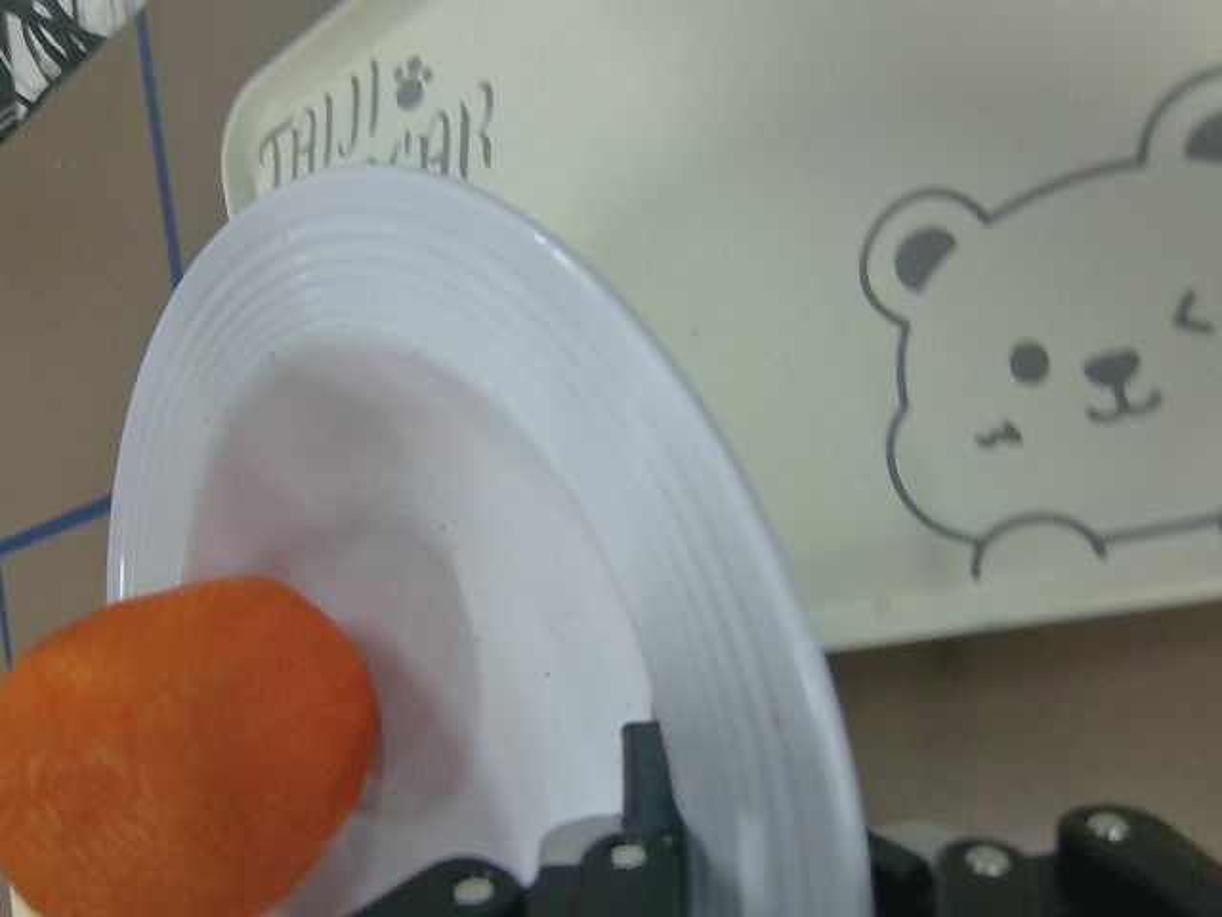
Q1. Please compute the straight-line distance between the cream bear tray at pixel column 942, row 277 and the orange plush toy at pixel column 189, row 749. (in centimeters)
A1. It's about 20.5 centimeters.

